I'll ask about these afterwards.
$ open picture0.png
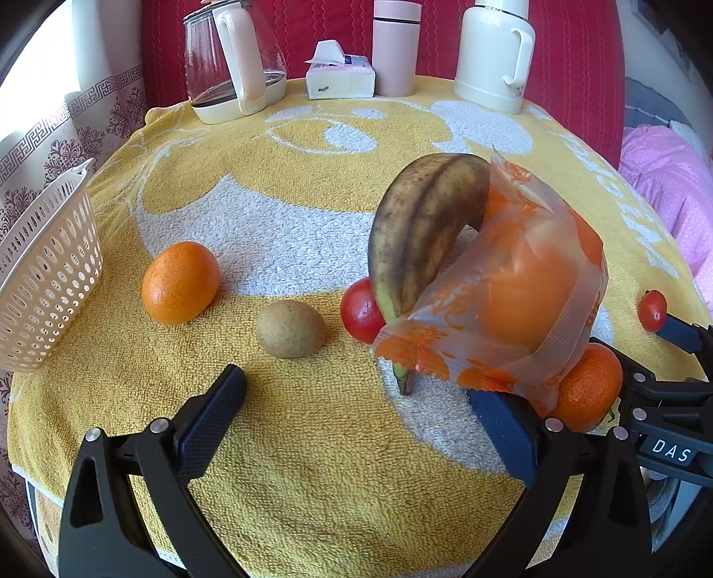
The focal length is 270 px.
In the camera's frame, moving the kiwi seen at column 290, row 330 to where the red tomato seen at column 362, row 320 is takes 2.7 cm to the right, 0.4 cm up and 0.5 cm forward.
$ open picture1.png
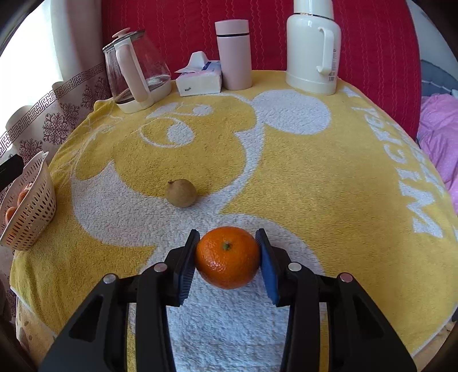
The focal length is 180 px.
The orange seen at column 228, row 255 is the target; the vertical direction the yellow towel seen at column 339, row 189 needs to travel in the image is down.
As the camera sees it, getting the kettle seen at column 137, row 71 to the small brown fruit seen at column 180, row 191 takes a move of 12.3 cm to the right, 21.4 cm down and 8.9 cm back.
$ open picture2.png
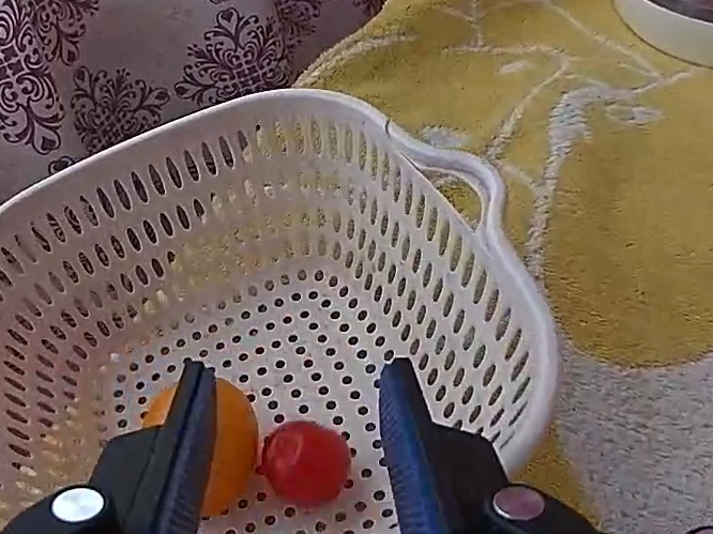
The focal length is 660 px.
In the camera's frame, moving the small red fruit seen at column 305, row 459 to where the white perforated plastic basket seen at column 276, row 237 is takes 1.1 cm to the left, 6.3 cm up and 7.4 cm forward.
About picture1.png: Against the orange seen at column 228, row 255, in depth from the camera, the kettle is farther.
